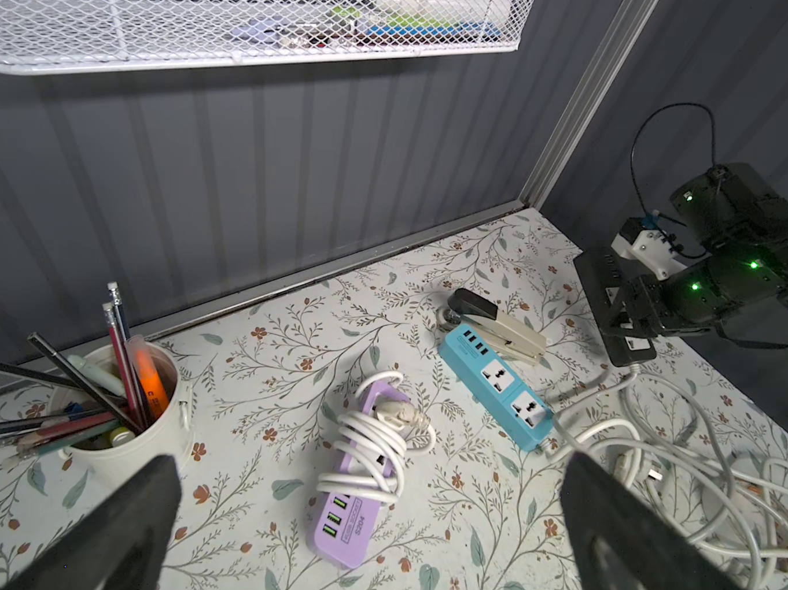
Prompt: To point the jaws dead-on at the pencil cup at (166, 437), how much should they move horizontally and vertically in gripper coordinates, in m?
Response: 0.17 m left; 0.20 m down

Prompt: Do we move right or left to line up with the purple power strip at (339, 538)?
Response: left

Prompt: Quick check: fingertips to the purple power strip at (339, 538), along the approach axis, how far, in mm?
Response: about 134 mm

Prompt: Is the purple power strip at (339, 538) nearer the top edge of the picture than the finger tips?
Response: no

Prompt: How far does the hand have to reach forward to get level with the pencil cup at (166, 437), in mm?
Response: about 171 mm

